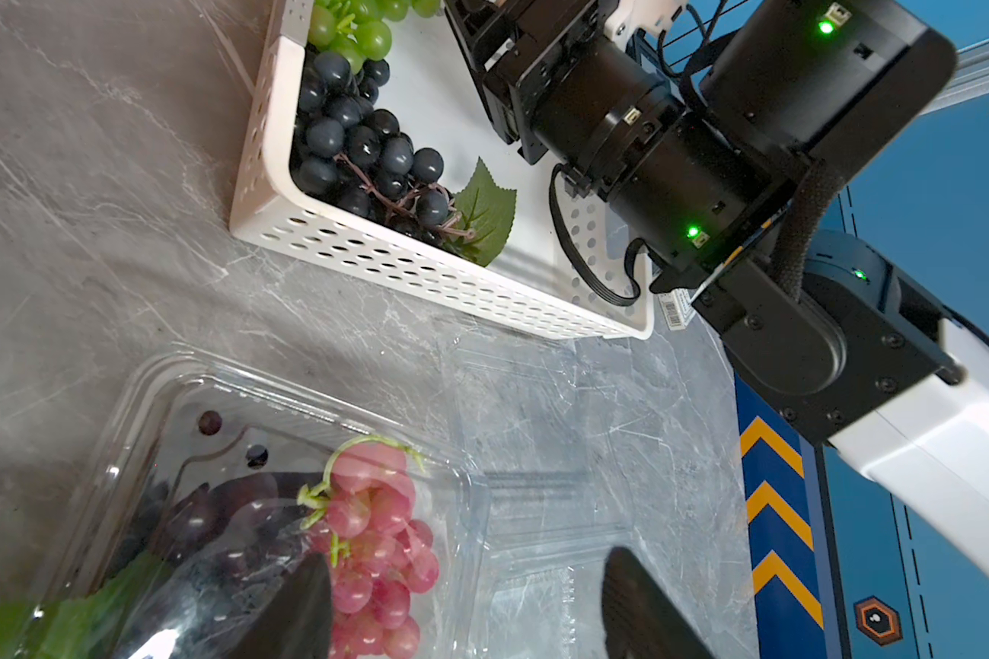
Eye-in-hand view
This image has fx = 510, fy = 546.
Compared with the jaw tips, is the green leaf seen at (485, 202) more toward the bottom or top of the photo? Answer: top
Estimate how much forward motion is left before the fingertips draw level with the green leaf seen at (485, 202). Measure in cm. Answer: roughly 25.1 cm
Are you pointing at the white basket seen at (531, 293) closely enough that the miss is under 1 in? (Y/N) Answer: N
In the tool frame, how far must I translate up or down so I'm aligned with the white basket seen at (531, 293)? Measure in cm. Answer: down: 4.4 cm
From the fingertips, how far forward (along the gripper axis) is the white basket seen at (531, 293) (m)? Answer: roughly 0.192 m
